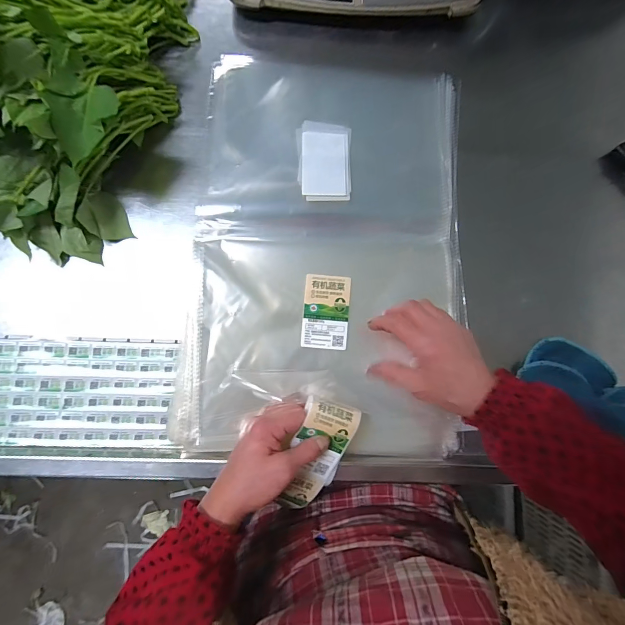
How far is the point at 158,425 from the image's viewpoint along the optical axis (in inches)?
16.35

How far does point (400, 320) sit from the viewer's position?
352 millimetres

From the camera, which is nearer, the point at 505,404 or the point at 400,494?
the point at 505,404

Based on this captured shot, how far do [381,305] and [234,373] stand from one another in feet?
0.642

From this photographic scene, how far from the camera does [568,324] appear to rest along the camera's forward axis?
1.677 feet

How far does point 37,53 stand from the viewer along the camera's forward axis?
34.4 centimetres

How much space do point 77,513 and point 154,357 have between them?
1.020 m

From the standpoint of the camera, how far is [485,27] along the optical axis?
52.1 cm

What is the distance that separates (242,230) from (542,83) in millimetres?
493

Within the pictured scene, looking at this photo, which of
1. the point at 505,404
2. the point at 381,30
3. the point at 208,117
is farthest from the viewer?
the point at 381,30

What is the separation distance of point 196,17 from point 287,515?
0.685 m

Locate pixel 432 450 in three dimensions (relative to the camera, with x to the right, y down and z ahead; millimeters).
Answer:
(141, 162, 411)

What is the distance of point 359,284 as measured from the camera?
437 millimetres

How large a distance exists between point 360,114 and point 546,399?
1.318 ft

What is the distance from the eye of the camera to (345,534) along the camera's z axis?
386mm

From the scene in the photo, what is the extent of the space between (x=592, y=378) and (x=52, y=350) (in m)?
0.647

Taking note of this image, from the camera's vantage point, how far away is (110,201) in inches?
17.30

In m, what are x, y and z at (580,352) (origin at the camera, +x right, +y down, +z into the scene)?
(0.337, 0.051, 0.440)

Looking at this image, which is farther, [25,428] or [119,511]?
[119,511]

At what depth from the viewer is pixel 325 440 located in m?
0.362

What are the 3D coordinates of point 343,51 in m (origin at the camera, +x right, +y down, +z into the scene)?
(0.043, -0.365, 0.490)

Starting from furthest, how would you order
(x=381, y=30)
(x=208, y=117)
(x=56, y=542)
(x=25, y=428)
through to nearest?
(x=56, y=542) → (x=381, y=30) → (x=208, y=117) → (x=25, y=428)
